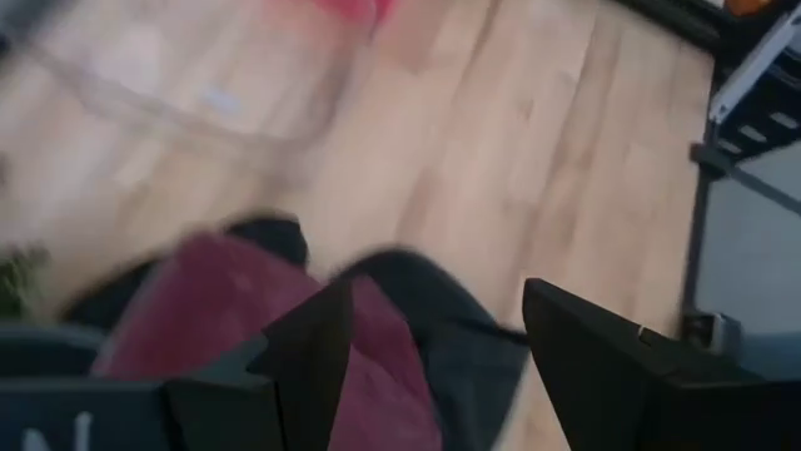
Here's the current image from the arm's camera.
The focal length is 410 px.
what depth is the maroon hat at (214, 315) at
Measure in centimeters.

Approximately 23.0 centimeters.

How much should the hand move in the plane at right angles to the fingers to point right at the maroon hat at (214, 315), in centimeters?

Left 11.8 centimeters; down 6.9 centimeters.

